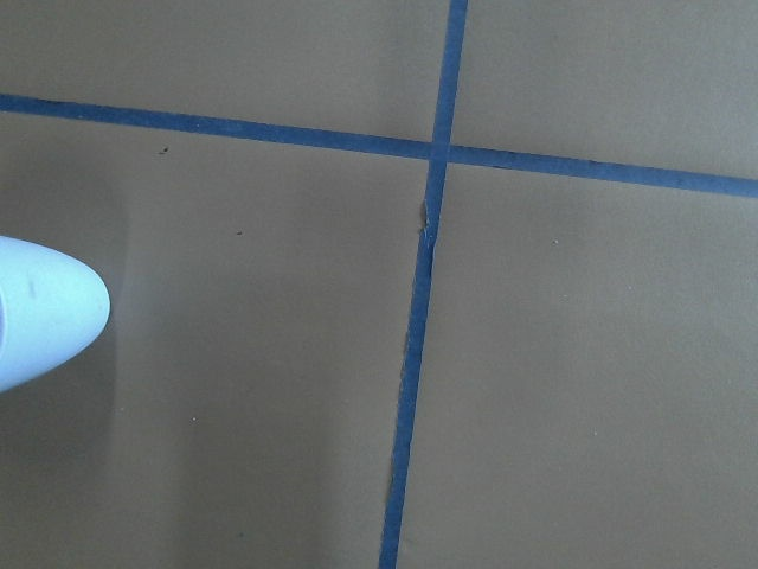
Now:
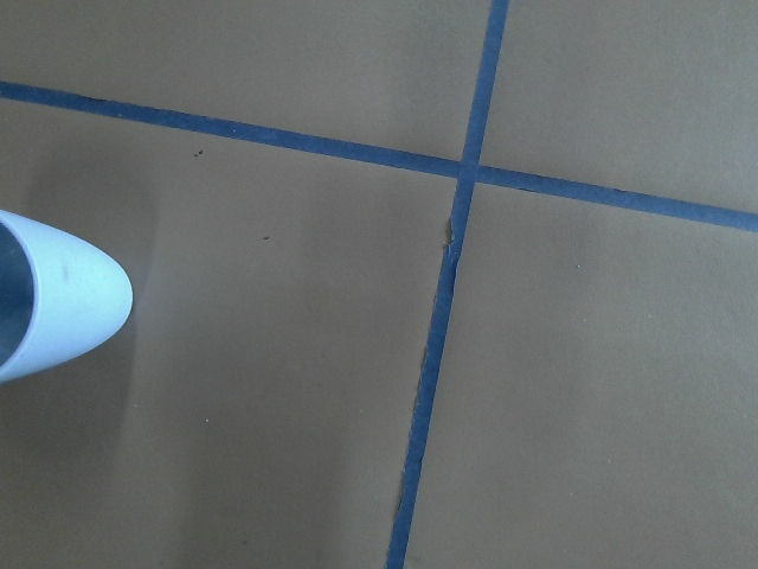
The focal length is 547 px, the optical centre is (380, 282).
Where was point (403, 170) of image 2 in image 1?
[373, 154]
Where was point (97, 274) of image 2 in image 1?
[68, 284]
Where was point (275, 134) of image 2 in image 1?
[240, 126]
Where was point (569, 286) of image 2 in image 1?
[547, 262]
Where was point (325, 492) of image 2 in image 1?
[316, 482]
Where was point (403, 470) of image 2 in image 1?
[392, 455]
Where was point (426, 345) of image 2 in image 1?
[408, 331]
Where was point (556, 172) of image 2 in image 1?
[529, 147]
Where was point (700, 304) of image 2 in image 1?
[681, 272]
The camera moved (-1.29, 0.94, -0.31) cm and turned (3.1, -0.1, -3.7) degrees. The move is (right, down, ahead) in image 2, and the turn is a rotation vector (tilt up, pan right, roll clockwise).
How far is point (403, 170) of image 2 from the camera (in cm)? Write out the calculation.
Same point in image 1: (373, 154)
Lens distortion: small
Without the rotation = (373, 154) rotated by (-3.1, 0.1, 3.7) degrees = (381, 185)
Parallax in x = 381 - 403 = -22 px
Pixels from centre = 381 - 380 = 1 px
Depth = (focal length * move right - pixels from centre * move ahead) / parallax = (547 * (-1.29) - 1 * (-0.31)) / (-22) = (-705.63 - (-0.31)) / (-22) = -705.32 / (-22) = 32.1 cm
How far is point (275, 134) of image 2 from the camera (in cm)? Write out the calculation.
Same point in image 1: (240, 126)
Lens distortion: small
Without the rotation = (240, 126) rotated by (-3.1, 0.1, 3.7) degrees = (252, 149)
Parallax in x = 252 - 275 = -23 px
Pixels from centre = 252 - 380 = -128 px
Depth = (focal length * move right - pixels from centre * move ahead) / parallax = (547 * (-1.29) - (-128) * (-0.31)) / (-23) = (-705.63 - 39.68) / (-23) = -745.31 / (-23) = 32.4 cm
